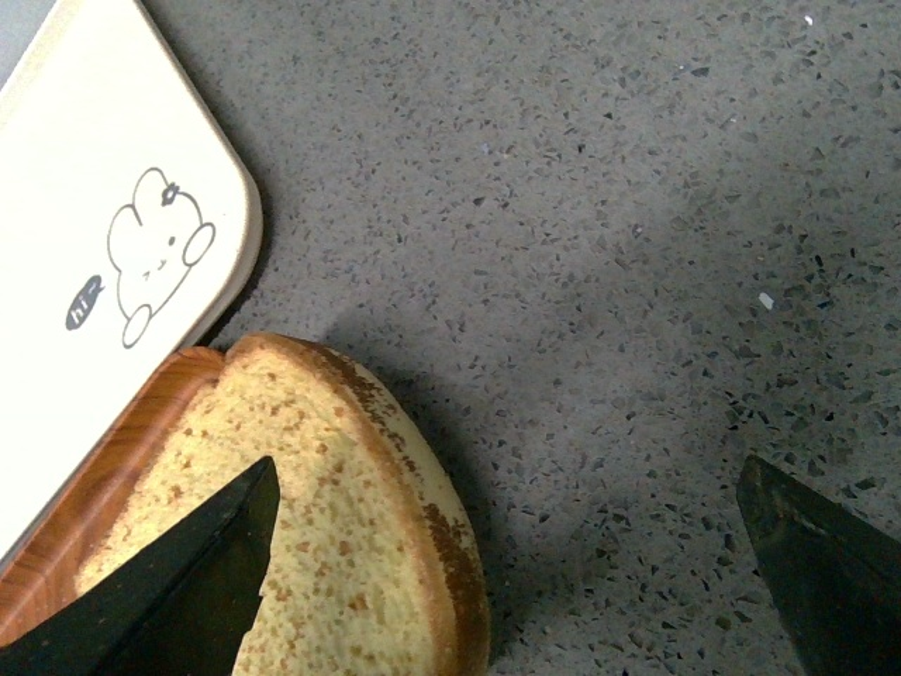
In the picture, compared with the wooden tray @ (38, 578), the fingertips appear higher.
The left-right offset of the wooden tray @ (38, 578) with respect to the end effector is 7.0 in to the left.
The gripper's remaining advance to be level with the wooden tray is 2.9 in.
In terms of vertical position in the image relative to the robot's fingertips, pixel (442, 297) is further up.
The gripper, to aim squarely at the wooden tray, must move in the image down.
